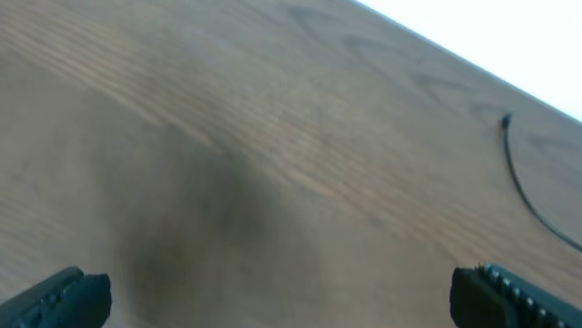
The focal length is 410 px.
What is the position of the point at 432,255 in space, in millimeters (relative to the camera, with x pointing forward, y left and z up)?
(432, -146, -94)

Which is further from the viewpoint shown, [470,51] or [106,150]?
[470,51]

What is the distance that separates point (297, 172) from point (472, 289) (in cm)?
32.8

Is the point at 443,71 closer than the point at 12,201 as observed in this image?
No

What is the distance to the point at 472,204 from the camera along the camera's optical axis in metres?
0.492

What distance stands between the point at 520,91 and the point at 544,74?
0.043 m

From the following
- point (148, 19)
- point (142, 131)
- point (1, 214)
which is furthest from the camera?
point (148, 19)

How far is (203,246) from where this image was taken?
34.6cm

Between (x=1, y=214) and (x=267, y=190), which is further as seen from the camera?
(x=267, y=190)

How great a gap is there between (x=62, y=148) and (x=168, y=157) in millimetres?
88

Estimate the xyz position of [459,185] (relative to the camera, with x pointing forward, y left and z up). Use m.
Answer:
(0.500, -0.203, -0.025)

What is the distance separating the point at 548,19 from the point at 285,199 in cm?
45.8

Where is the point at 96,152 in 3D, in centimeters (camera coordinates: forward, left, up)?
(34.9, 16.7, 1.0)

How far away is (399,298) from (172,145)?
256mm

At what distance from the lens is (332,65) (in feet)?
1.709

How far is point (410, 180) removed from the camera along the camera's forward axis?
1.553ft

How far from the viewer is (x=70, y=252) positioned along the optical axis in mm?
306

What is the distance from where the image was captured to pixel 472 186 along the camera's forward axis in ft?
1.664

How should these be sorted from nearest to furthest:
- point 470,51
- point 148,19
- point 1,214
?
point 1,214, point 148,19, point 470,51

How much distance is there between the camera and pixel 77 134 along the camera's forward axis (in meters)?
0.350

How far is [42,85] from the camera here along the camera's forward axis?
1.176 ft

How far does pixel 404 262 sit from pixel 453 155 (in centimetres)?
17.9

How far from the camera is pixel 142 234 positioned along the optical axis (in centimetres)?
33.1
